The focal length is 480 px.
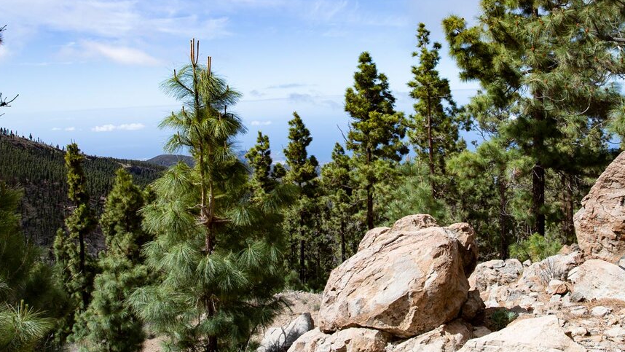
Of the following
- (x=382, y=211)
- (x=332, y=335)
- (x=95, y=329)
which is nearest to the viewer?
(x=332, y=335)

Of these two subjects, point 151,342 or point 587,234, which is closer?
point 587,234

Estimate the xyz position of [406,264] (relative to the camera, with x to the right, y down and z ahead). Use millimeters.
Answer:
(1173, 1075, 5928)

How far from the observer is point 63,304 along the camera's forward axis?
7924 mm

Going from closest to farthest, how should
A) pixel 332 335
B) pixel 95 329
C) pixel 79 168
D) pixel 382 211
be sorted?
pixel 332 335, pixel 95 329, pixel 382 211, pixel 79 168

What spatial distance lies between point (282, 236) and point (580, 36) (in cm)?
742

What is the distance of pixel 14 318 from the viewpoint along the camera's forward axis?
581 centimetres

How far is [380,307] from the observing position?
225 inches

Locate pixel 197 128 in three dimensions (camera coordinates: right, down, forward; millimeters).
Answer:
(-1804, -777, 7932)

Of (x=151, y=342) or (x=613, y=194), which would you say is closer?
(x=613, y=194)

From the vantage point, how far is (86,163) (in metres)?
74.1

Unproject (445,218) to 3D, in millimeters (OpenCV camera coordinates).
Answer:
(4044, 1281, 14285)

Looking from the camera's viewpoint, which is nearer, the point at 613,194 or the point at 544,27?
the point at 613,194

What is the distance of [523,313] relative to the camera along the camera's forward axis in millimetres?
6576

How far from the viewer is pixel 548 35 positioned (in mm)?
10330

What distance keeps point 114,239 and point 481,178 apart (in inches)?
808

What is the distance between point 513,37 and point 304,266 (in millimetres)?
26976

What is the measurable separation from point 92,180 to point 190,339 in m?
58.9

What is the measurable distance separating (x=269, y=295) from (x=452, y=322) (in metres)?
4.02

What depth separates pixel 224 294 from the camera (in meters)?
8.54

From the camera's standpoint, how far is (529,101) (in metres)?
11.3

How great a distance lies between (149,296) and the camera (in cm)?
862

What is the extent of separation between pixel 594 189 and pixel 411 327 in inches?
192
